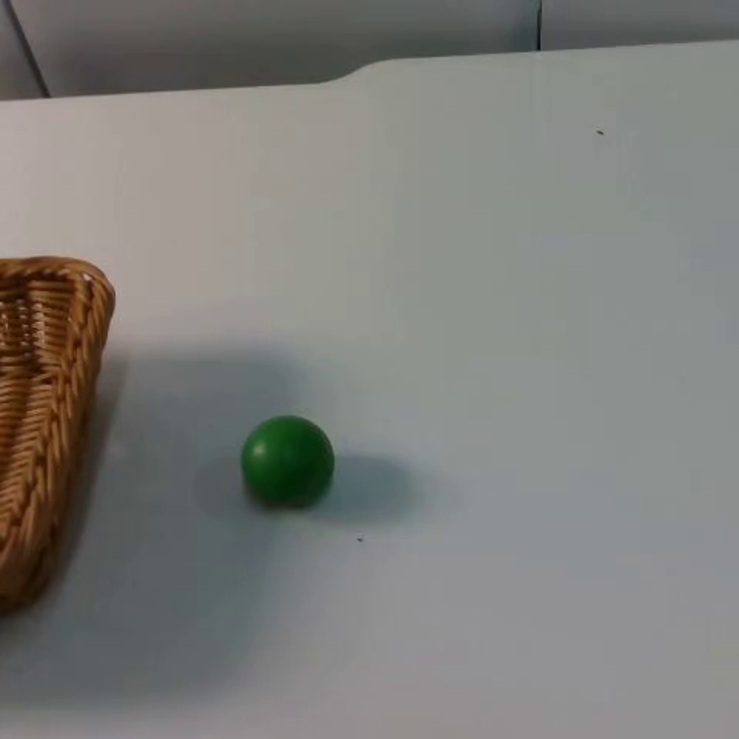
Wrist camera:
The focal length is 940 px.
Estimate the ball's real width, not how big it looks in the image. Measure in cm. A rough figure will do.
4 cm
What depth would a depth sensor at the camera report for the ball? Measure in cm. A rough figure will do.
44 cm
